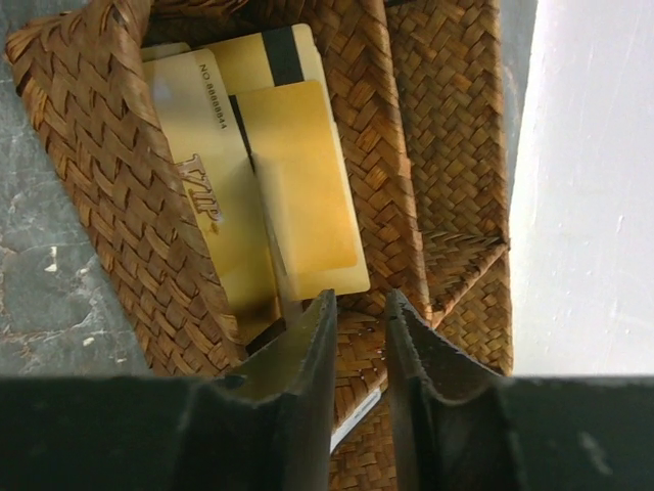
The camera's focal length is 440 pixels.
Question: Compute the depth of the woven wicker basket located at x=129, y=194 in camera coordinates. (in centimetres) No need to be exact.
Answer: I'd say 13 centimetres.

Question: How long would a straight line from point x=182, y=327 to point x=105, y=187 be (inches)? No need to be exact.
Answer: About 2 inches apart.

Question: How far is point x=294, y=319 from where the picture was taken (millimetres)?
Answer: I'd estimate 224 millimetres.

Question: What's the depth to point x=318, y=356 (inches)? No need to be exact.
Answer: Estimated at 4 inches.

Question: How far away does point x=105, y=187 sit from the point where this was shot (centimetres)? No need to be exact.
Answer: Approximately 14 centimetres.

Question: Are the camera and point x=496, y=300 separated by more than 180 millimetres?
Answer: Yep

